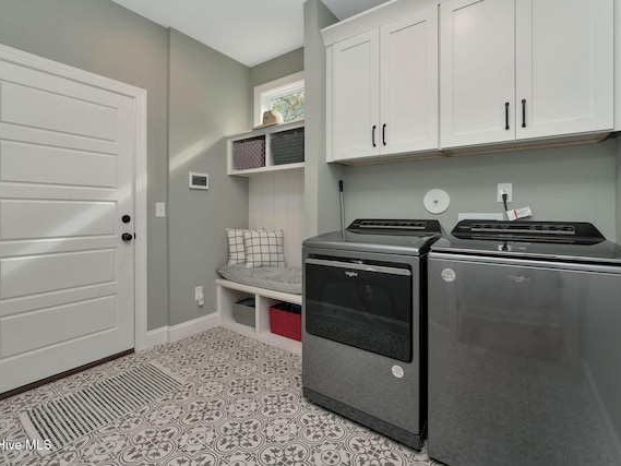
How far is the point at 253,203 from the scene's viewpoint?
3.32 metres

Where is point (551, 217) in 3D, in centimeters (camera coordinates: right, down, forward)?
(135, -9, 179)

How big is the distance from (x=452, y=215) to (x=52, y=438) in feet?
8.26

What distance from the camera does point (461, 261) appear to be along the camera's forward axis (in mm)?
1312

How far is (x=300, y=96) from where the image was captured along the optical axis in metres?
3.02

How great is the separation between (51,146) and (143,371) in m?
1.61

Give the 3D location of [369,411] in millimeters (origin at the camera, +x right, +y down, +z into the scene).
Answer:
(294, 900, 1579)

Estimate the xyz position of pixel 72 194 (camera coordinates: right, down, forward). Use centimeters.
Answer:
(-160, -26, 205)

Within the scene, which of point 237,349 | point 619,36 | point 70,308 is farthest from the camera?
point 237,349

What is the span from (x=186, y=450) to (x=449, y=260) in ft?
4.84

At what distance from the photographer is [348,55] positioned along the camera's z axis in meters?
2.16

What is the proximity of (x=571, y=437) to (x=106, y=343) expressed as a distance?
8.81 ft

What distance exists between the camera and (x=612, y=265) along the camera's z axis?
3.57ft

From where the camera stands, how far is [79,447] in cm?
143

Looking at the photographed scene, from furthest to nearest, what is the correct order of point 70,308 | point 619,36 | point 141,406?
point 70,308, point 141,406, point 619,36

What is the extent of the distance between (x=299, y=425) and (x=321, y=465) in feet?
0.91

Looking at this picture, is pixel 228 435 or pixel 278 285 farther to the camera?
pixel 278 285

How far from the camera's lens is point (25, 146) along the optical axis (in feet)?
6.06

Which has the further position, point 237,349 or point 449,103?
point 237,349

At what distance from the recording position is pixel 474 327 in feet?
4.22

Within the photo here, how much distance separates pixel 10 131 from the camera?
70.4 inches

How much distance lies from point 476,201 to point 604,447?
1.29m

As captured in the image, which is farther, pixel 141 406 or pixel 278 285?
pixel 278 285
